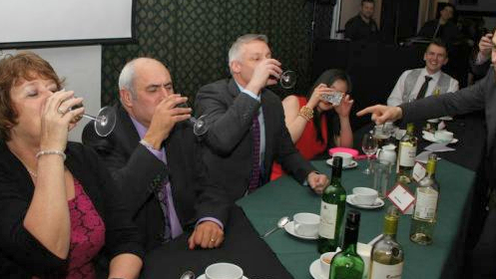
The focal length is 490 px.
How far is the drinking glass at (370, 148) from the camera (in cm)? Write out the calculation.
Edges: (370, 129), (370, 174)
True size ≈ 22.1 cm
Apparent size = 174 - 129 = 45 px
Distance from the camera = focal length · true size / apparent size = 490 · 22.1 / 45 = 240.6 cm
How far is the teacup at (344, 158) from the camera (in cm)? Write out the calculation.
Edges: (333, 153), (353, 164)
True size ≈ 12.1 cm
Apparent size = √((353 - 333)² + (164 - 153)²) = 23 px
Distance from the camera = focal length · true size / apparent size = 490 · 12.1 / 23 = 257.8 cm
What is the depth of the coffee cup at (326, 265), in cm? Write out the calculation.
Edges: (333, 252), (325, 275)
True size ≈ 7.5 cm
Apparent size = √((333 - 325)² + (275 - 252)²) = 24 px
Distance from the camera = focal length · true size / apparent size = 490 · 7.5 / 24 = 153.1 cm
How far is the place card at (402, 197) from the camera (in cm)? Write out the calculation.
Edges: (392, 190), (412, 209)
True size ≈ 11.4 cm
Apparent size = √((412 - 392)² + (209 - 190)²) = 28 px
Distance from the camera = focal length · true size / apparent size = 490 · 11.4 / 28 = 199.5 cm
